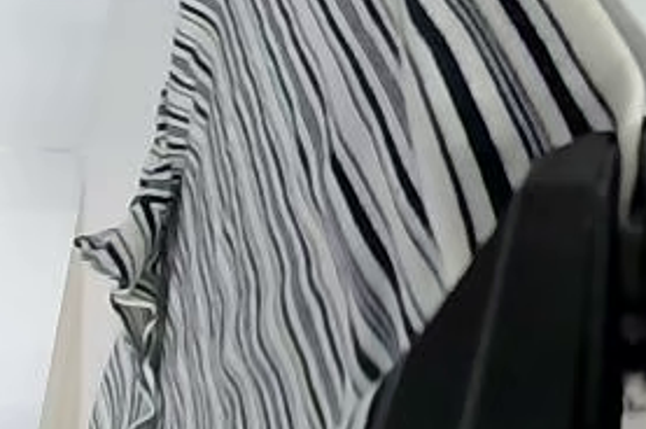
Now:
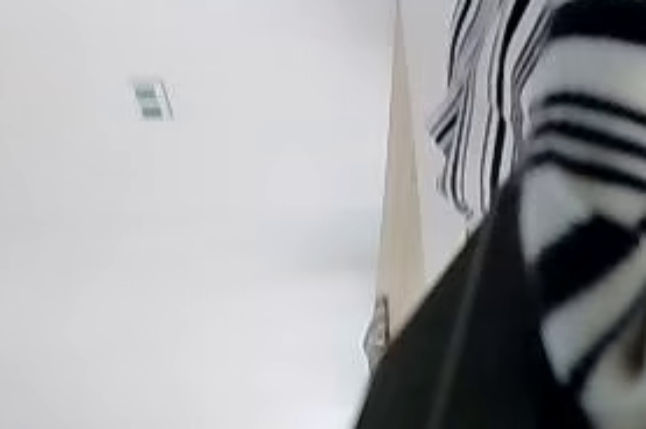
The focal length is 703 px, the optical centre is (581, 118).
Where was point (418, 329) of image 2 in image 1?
on the gripper
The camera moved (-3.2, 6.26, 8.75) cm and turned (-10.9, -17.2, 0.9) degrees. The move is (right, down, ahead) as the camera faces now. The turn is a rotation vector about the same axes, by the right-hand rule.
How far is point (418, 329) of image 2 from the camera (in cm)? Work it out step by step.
In image 1: it moves with the camera, so can't triangulate
Depth ≈ 6.3 cm
